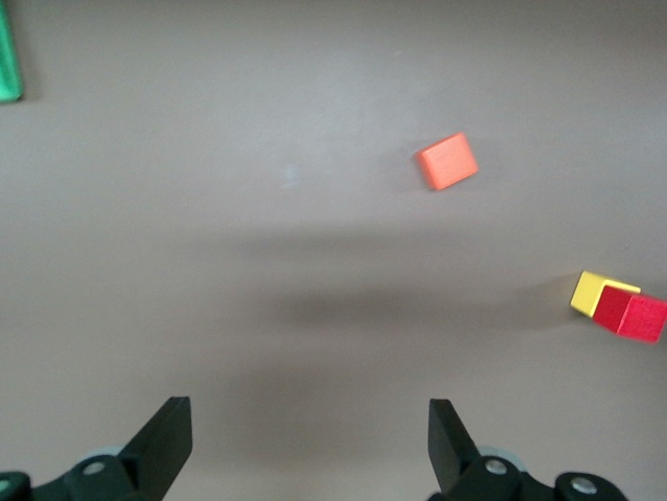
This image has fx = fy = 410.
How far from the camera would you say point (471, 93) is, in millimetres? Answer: 488
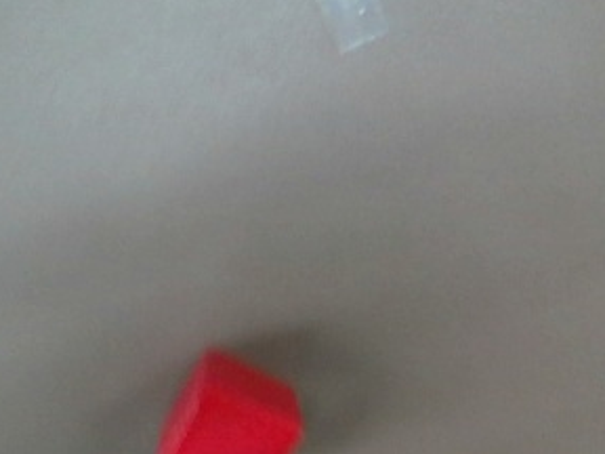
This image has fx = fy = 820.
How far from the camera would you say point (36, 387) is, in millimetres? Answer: 379
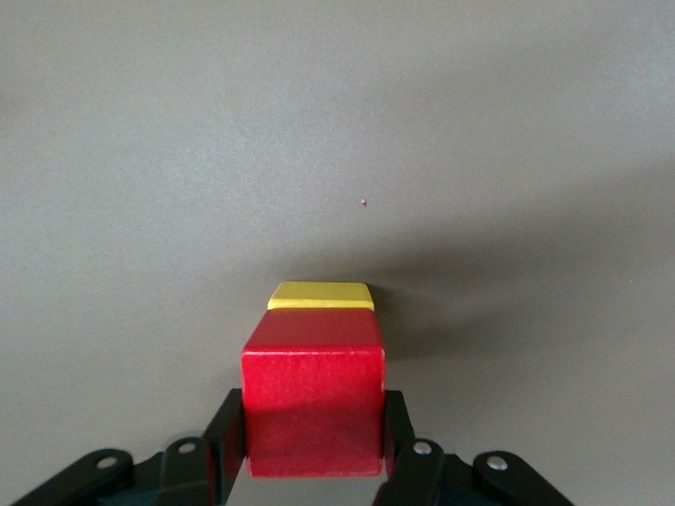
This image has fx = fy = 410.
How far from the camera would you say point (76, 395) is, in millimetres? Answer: 236
